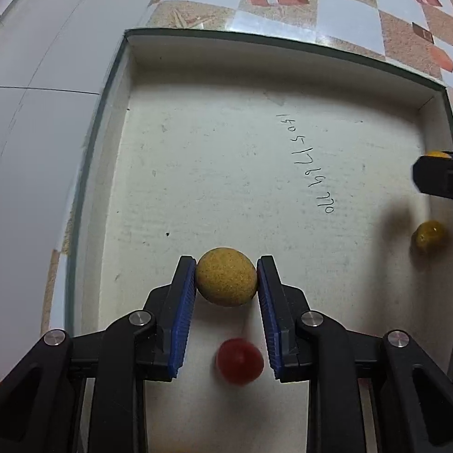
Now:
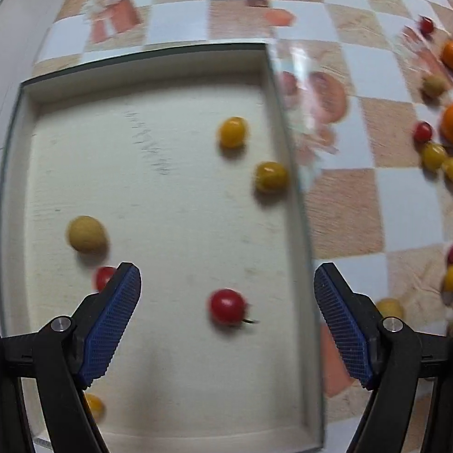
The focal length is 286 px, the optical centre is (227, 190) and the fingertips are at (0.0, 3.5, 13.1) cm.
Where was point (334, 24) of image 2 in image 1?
out of view
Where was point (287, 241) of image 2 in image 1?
[431, 305]
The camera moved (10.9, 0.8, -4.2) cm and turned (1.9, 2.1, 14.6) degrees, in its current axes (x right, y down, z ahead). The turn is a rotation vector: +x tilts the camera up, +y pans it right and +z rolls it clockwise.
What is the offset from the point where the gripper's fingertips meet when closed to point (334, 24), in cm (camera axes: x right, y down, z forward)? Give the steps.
Match in image 1: out of view, so can't triangulate
Depth by eye ≈ 24.5 cm
Right of the camera ≈ 11.1 cm
Down from the camera ≈ -17.2 cm
From the fingertips = (right, down, depth) − fingertips = (11.1, -17.2, 24.5) − (0.0, 3.5, 13.1) = (11.1, -20.7, 11.4) cm
Between the fingers? no
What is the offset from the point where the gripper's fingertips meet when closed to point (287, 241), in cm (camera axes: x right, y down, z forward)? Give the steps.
Match in image 1: (431, 305)
Lens distortion: too large to triangulate
Depth by eye ≈ 18.8 cm
Right of the camera ≈ 4.1 cm
Down from the camera ≈ 3.5 cm
From the fingertips = (right, down, depth) − fingertips = (4.1, 3.5, 18.8) − (0.0, 3.5, 13.1) = (4.1, 0.0, 5.7) cm
Between the fingers? no
